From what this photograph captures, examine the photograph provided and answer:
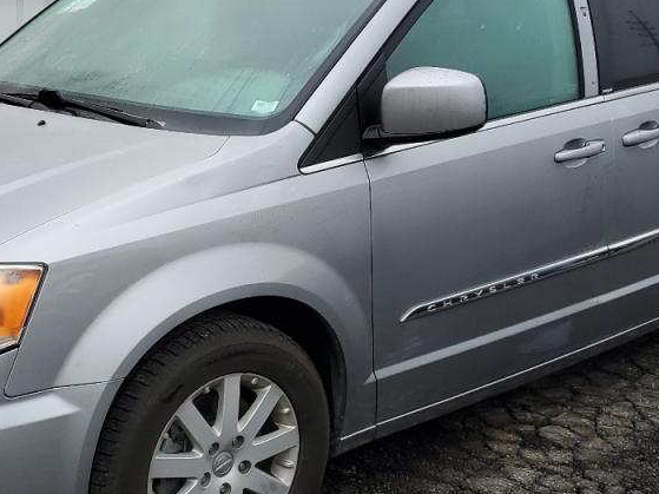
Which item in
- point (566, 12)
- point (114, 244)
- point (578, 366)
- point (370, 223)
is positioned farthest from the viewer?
point (578, 366)

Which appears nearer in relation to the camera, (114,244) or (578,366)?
(114,244)

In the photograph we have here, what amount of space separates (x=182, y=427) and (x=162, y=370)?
0.19 metres

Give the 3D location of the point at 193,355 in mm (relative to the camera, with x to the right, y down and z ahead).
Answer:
(-319, 255, 2849)

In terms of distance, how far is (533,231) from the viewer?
3765 mm

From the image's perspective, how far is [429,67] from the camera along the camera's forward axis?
11.1 ft

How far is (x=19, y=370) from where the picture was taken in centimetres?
262

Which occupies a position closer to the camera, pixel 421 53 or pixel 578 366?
pixel 421 53

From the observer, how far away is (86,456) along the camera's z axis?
8.92 feet

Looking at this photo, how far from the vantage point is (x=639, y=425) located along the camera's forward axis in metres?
4.45

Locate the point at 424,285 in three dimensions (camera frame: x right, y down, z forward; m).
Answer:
(0.27, 0.11, 3.45)

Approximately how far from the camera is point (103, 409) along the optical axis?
2.72 metres

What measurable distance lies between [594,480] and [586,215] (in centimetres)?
85

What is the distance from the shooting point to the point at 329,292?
3172mm

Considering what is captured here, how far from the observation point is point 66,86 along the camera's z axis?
3689mm

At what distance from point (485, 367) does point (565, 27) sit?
1.15m

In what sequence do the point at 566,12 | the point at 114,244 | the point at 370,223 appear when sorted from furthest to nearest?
the point at 566,12 > the point at 370,223 > the point at 114,244

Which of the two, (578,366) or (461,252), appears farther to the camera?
(578,366)

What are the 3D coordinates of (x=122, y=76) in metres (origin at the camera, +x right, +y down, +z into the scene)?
(-0.62, -0.51, 3.63)

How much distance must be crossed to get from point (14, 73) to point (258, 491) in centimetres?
168

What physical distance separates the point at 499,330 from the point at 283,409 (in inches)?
35.5

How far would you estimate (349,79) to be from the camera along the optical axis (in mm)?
3295

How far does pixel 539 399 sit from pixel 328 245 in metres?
1.79
